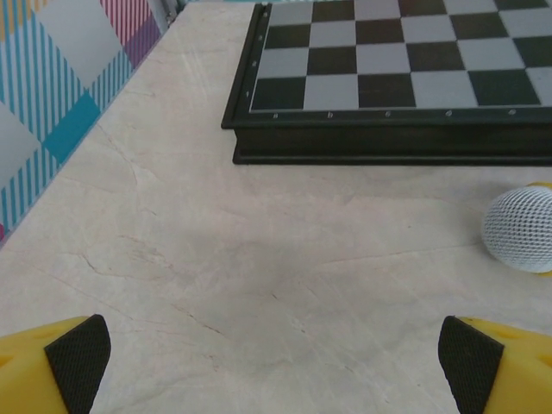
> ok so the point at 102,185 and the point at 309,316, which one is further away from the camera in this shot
The point at 102,185
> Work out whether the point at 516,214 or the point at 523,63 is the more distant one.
The point at 523,63
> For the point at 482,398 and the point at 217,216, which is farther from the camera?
The point at 217,216
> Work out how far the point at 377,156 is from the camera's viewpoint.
10.1 in
